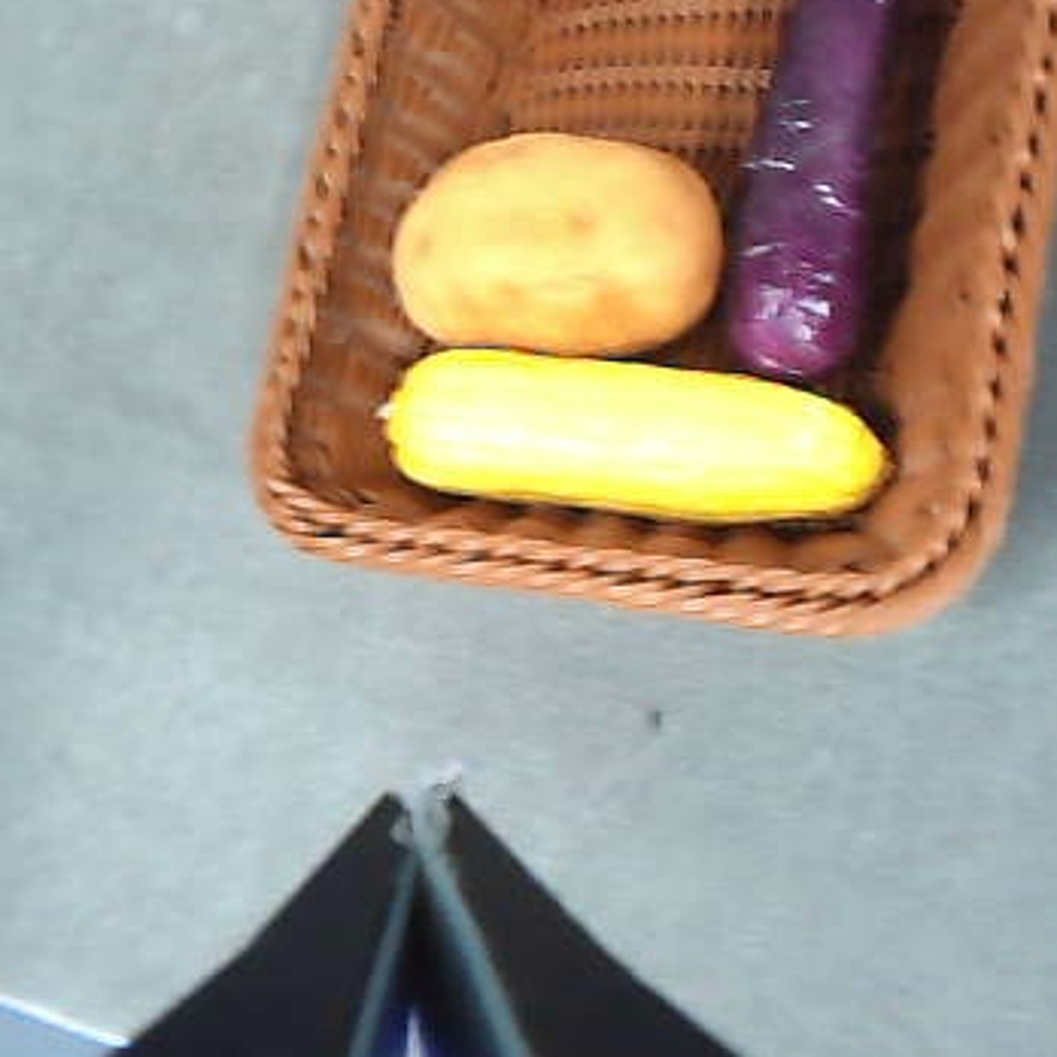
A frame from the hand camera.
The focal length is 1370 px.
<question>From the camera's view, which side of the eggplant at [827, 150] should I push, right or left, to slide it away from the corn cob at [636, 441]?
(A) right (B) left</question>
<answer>B</answer>
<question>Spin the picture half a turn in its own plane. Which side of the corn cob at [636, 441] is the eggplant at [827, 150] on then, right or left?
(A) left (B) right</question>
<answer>A</answer>
